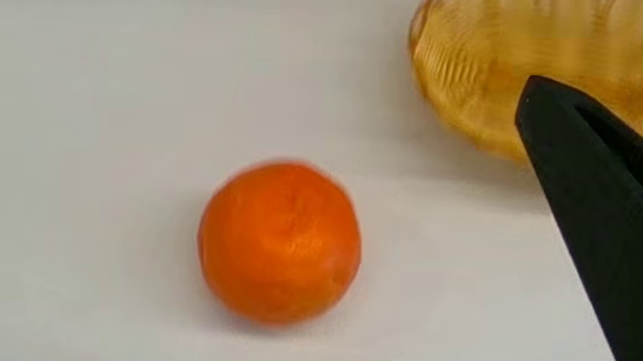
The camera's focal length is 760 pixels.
[INFO] point <86, 186> distance from viewpoint: 15.7 inches
[INFO] camera range to point <377, 55>: 17.4 inches
[INFO] measured depth of point <438, 273>: 16.1 inches
[INFO] point <327, 124> depth from viewpoint: 16.8 inches
[INFO] depth at point <297, 188>: 13.4 inches
[INFO] point <562, 299> to point <438, 273> dist: 2.4 inches
[INFO] distance from camera to point <210, 235>: 13.4 inches
